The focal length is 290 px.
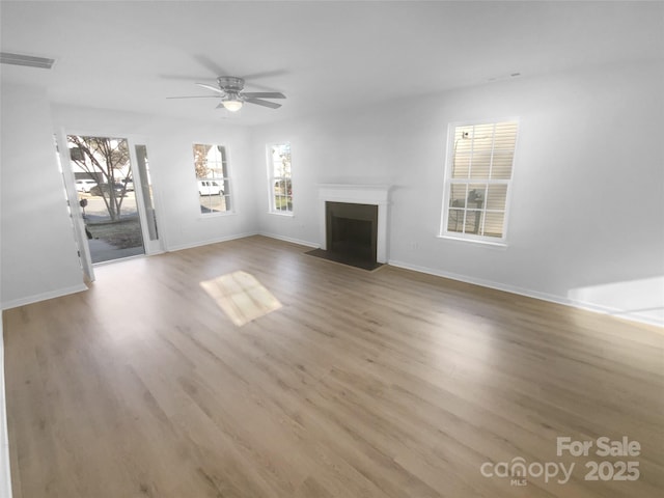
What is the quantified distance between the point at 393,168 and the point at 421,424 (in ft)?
12.0

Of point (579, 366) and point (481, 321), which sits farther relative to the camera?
point (481, 321)

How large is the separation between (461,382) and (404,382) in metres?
0.43

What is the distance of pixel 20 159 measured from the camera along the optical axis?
343 centimetres

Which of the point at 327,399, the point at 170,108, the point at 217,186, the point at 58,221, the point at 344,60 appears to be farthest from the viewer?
the point at 217,186

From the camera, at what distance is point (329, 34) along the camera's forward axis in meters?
2.26

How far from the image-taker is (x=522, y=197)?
139 inches

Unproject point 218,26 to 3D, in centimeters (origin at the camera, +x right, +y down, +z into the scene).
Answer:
(-84, -165, 213)

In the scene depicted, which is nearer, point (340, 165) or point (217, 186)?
point (340, 165)

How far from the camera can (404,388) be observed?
2.13m

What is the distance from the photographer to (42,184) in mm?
3609

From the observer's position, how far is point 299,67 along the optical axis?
2.97 m

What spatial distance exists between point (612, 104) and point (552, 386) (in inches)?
112

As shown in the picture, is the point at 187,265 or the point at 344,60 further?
the point at 187,265

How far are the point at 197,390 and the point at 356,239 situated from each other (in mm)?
3961

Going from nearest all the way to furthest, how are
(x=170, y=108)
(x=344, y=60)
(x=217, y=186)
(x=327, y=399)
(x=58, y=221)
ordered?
(x=327, y=399)
(x=344, y=60)
(x=58, y=221)
(x=170, y=108)
(x=217, y=186)

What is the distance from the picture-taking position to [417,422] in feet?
6.03

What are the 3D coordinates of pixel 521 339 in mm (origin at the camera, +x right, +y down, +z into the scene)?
(1794, 860, 2721)

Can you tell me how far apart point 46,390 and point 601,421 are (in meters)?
3.87

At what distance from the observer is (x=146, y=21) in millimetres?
2047

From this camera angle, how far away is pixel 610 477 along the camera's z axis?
1.51m

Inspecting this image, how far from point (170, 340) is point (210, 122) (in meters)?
4.89

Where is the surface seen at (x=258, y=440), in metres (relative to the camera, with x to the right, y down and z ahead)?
(-0.44, 1.15, 1.73)
